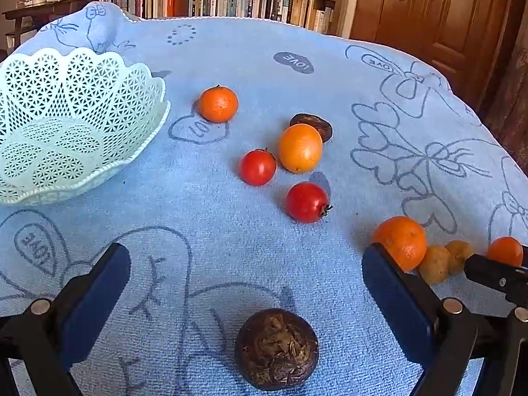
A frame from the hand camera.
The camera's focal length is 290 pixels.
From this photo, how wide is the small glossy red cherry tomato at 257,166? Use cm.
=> 2.9 cm
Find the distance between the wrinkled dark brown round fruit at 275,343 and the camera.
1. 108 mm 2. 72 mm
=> 1.
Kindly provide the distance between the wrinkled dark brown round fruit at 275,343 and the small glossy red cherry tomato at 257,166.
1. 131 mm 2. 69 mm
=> 1.
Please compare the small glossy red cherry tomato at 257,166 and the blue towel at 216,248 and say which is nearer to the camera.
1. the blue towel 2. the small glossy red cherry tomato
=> 1.
